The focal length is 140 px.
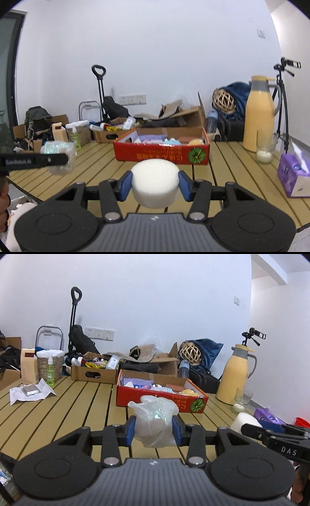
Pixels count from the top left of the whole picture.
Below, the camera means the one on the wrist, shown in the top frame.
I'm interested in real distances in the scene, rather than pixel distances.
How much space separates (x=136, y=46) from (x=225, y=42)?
31.41 inches

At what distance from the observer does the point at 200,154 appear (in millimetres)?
432

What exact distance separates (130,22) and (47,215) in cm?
153.1

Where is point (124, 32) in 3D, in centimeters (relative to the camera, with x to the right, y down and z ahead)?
(-30.2, -102.7, 107.0)

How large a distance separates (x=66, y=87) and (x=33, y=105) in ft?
2.100

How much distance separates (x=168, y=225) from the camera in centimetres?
5.1

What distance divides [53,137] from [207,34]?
1.534 metres

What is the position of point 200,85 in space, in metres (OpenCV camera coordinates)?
(0.377, -0.458, 1.105)

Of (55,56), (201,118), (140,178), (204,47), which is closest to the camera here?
(140,178)

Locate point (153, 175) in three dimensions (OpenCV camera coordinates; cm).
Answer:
(-0.2, 3.1, 12.8)

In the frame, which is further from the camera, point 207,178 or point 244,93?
point 244,93

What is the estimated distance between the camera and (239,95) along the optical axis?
2.892 ft

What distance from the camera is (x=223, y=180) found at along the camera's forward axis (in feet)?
1.141

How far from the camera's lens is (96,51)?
1.169 m

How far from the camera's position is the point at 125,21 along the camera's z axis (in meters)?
1.027

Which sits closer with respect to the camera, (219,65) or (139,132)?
(139,132)

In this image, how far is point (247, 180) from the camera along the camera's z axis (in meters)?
0.328

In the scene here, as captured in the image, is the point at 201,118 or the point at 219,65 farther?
the point at 219,65

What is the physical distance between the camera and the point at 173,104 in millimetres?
961

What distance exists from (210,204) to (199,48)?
1204 millimetres

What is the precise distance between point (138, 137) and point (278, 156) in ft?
2.060

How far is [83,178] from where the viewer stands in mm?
405

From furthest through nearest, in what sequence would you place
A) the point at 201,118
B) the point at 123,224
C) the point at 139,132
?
the point at 201,118
the point at 139,132
the point at 123,224
